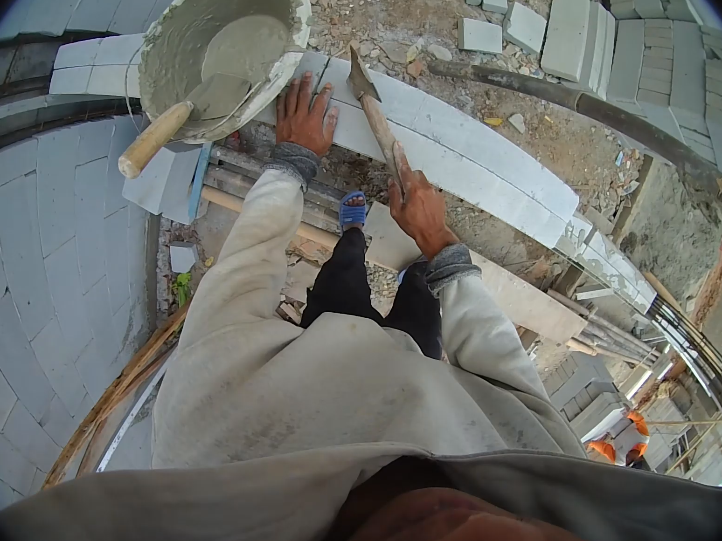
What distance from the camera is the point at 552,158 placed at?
1280 mm

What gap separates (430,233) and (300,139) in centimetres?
25.5

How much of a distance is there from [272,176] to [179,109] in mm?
180

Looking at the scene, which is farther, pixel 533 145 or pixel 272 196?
pixel 533 145

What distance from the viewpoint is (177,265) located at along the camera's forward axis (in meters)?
1.666

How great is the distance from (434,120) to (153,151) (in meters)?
0.433

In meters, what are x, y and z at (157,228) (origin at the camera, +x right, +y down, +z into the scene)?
(-1.327, -0.279, 1.515)

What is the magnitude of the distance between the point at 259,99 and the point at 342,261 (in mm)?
459

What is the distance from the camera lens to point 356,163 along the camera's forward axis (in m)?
1.462

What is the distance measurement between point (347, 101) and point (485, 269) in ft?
4.152

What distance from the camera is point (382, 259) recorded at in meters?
1.346

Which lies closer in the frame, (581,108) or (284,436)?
(284,436)

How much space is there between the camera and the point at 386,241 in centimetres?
131.0

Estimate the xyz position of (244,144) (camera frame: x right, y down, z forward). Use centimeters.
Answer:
(-65.3, -70.8, 140.5)

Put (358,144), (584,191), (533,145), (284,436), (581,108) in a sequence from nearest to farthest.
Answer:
(284,436) < (358,144) < (581,108) < (533,145) < (584,191)

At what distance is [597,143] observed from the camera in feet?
3.994

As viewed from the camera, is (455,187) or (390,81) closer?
(390,81)

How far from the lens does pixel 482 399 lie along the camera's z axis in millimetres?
299

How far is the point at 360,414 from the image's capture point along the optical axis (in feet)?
0.758

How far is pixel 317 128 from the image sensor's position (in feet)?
1.369

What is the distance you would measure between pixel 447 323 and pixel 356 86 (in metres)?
0.384

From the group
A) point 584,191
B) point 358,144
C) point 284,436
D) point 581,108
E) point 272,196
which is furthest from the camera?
point 584,191

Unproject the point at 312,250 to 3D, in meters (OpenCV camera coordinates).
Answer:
(-0.296, -0.122, 1.752)
